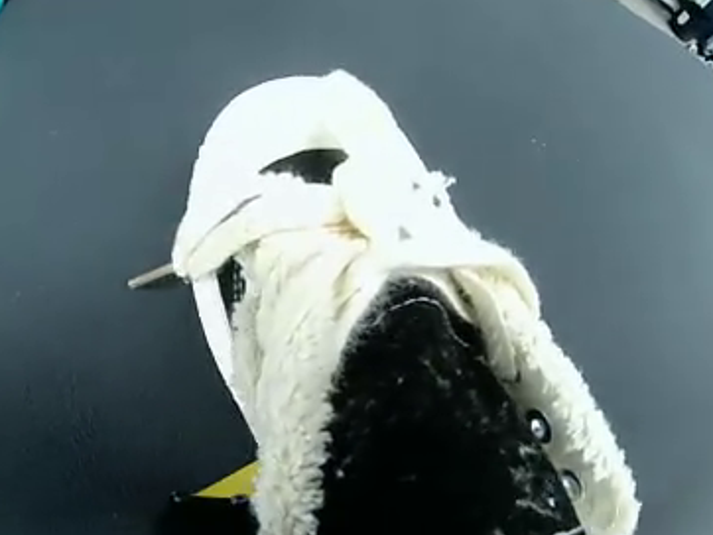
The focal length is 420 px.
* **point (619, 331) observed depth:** 8.0 inches
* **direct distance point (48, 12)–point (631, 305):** 16.8 inches
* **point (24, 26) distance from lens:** 7.3 inches
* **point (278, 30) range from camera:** 8.3 inches
